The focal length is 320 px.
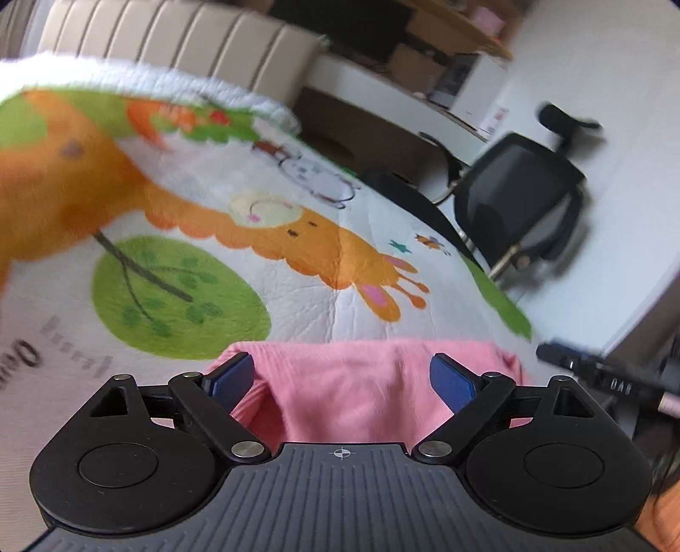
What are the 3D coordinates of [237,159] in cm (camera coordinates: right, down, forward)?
(-17.4, -20.4, 49.2)

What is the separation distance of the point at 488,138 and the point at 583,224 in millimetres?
802

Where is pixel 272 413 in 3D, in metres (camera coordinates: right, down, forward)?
(-0.043, 0.084, 0.186)

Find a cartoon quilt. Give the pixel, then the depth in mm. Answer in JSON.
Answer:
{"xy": [298, 272], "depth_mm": 333}

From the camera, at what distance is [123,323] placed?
0.617 feet

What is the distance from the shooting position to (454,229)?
1.19m

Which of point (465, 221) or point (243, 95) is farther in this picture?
point (465, 221)

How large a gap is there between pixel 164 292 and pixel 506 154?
1246mm

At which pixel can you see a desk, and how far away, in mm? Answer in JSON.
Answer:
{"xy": [383, 89], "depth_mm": 1242}

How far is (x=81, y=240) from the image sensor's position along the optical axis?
0.20m

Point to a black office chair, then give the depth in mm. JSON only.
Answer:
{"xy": [523, 204], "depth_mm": 898}

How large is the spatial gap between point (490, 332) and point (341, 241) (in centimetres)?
24.7

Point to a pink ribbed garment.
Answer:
[349,391]

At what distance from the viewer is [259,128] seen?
0.64 m

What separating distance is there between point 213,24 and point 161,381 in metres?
1.42

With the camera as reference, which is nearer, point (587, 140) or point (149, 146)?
point (149, 146)

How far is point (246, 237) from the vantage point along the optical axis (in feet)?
1.11

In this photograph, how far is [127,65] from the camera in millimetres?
866

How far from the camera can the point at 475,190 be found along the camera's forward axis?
115.4 centimetres

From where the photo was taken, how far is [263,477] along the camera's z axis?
0.05 metres

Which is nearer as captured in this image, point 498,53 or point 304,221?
point 304,221
